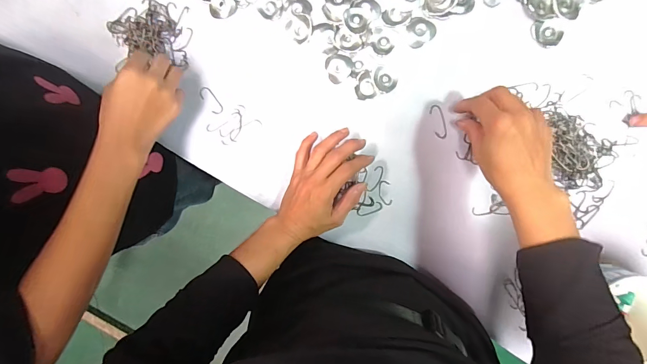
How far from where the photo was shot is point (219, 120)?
460 mm

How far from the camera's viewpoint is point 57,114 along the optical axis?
0.439 metres

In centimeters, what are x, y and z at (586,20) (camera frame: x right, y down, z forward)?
(30.3, -18.6, 39.1)

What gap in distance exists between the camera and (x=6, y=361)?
0.272 metres

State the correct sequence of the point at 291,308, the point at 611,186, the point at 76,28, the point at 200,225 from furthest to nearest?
the point at 200,225
the point at 76,28
the point at 611,186
the point at 291,308

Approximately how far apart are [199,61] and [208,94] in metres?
0.046

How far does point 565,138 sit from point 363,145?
239 millimetres

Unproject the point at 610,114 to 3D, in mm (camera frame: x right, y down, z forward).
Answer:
(339, -80, 400)

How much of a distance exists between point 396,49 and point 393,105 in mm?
69

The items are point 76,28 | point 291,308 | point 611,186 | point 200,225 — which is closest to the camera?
point 291,308

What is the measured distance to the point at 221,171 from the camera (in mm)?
463

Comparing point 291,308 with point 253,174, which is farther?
point 253,174

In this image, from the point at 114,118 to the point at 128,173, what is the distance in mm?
59

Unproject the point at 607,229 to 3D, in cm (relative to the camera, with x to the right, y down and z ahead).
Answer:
(34.8, 5.8, 41.5)

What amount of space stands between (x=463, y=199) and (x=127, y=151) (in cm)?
39.7

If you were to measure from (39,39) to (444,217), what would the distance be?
0.622m

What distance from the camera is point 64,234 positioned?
32.0cm

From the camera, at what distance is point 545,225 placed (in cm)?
30.2

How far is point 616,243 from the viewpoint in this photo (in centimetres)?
41.6

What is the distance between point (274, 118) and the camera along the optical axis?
0.454 m

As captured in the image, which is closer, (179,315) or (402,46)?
(179,315)

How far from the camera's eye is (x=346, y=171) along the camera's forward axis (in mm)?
406

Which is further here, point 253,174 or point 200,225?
point 200,225
